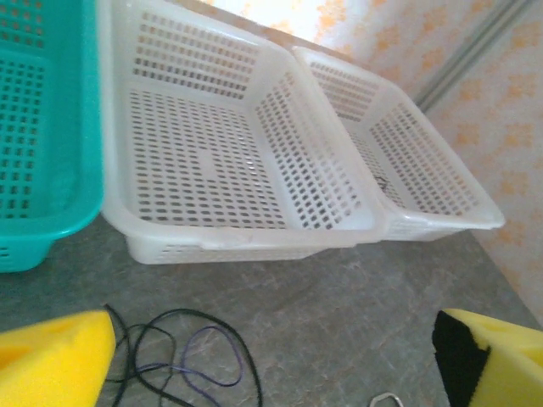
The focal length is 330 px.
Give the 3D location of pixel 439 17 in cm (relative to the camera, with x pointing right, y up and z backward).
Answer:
(32.5, 35.4, -62.5)

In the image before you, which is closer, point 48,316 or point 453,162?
point 48,316

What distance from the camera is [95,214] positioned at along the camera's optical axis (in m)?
0.188

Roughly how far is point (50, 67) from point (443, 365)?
1.533ft

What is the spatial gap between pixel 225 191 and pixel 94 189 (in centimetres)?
20.6

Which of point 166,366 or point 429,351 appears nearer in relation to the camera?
point 166,366

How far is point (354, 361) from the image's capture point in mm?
338

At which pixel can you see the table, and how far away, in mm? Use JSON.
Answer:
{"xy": [340, 288], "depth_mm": 392}

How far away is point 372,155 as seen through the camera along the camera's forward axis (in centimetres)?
63.7

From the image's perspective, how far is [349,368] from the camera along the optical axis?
1.083 ft

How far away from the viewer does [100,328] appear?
0.292ft

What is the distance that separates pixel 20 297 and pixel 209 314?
0.144 meters

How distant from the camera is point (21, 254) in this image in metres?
0.213

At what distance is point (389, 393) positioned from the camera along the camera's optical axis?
0.329 metres

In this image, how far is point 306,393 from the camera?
29.5cm

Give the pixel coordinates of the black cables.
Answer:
(181, 360)

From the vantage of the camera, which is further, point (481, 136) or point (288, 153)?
point (481, 136)

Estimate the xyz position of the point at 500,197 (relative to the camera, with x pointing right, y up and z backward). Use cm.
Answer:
(46.3, 1.3, -65.7)

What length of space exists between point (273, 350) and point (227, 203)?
16.5 cm
